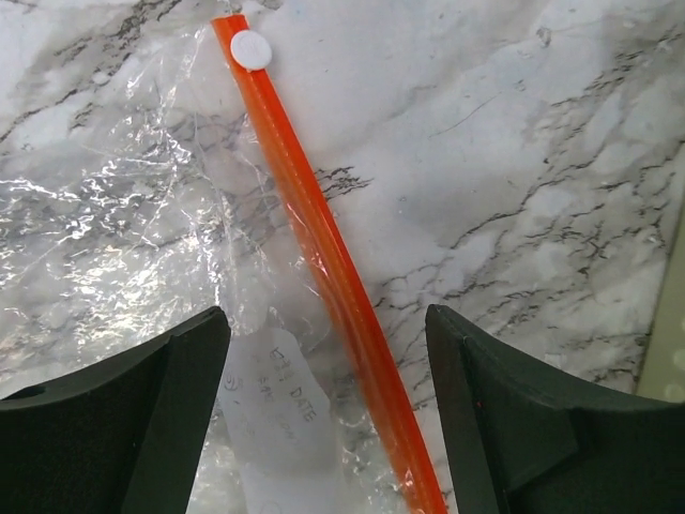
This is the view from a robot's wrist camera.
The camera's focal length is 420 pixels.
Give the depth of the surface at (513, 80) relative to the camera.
The surface at (513, 80) sits about 0.18m away.
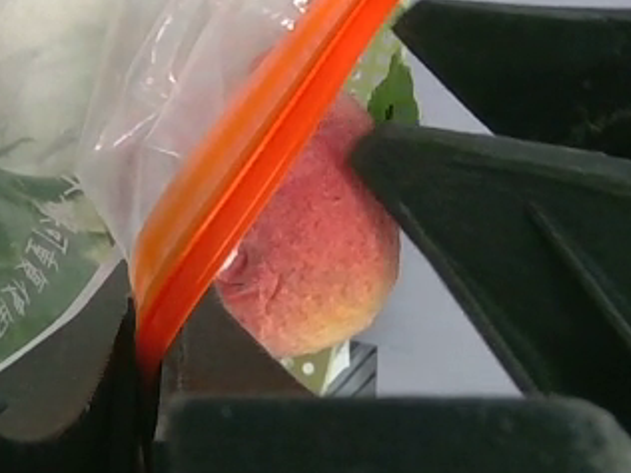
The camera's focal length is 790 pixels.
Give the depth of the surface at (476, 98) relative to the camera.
The surface at (476, 98) sits about 0.25m away.
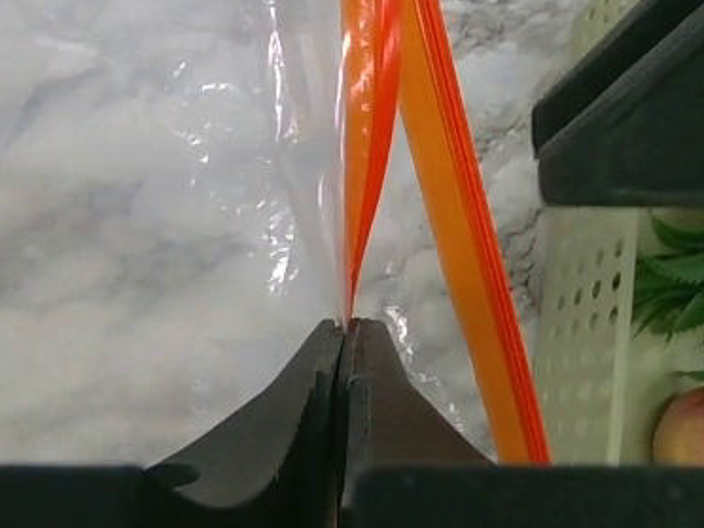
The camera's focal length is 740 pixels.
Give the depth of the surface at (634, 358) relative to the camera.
The surface at (634, 358) sits about 0.37m away.
